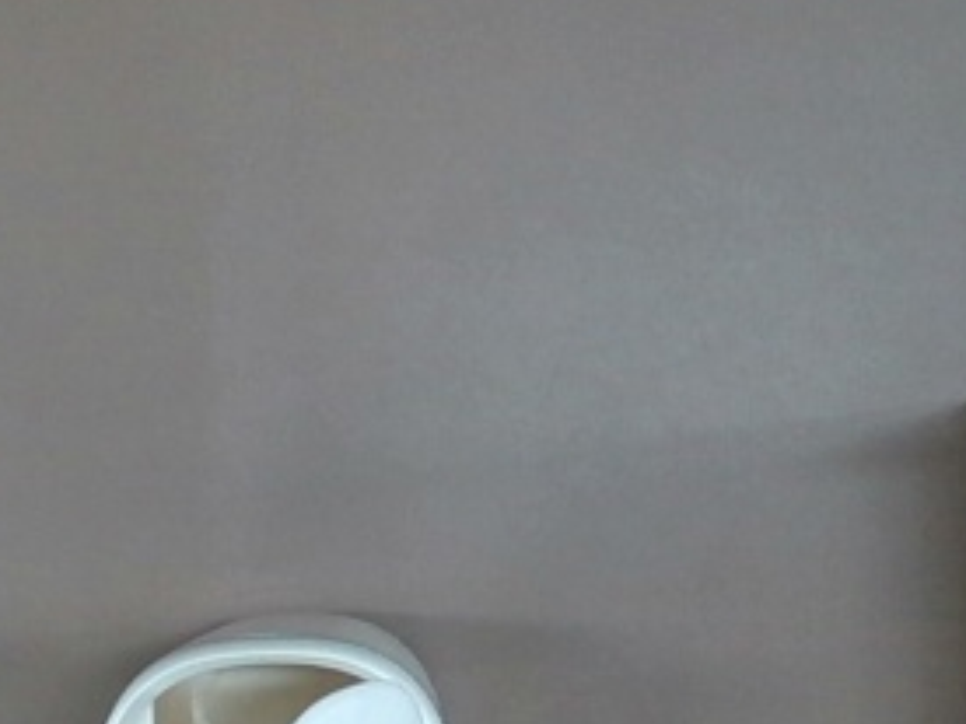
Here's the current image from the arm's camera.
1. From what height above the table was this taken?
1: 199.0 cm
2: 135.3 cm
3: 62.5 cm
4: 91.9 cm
3
